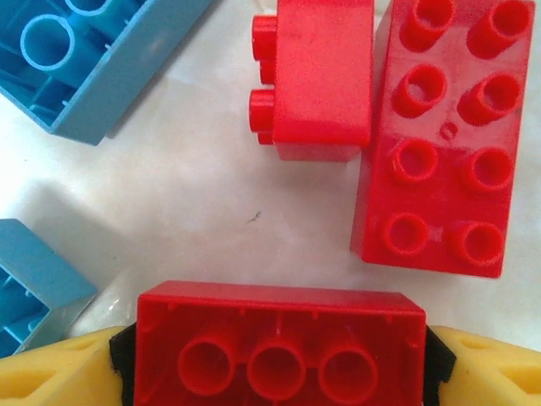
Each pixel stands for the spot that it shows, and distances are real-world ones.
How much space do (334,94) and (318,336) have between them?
0.169ft

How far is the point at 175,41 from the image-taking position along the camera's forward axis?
99 mm

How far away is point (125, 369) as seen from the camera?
0.086 m

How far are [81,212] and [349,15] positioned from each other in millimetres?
89

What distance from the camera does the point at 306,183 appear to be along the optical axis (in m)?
0.102

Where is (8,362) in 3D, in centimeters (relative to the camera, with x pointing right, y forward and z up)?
(-5.2, 7.2, -3.1)

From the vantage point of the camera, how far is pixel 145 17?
3.24 inches

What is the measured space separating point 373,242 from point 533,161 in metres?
0.055

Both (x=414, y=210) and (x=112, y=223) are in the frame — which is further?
(x=112, y=223)

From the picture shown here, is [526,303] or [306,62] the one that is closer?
[306,62]

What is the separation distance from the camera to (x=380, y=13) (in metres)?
0.102

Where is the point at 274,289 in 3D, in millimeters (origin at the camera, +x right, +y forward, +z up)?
(1, 95, -22)

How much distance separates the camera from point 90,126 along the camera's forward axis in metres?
0.092

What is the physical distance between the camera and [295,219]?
0.102 metres

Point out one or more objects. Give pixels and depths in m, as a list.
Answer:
- long red lego (442, 133): 0.081 m
- small red lego (317, 72): 0.072 m
- upside-down red lego (280, 356): 0.079 m

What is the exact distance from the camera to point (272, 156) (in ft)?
0.338

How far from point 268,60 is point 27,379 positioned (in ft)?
0.269
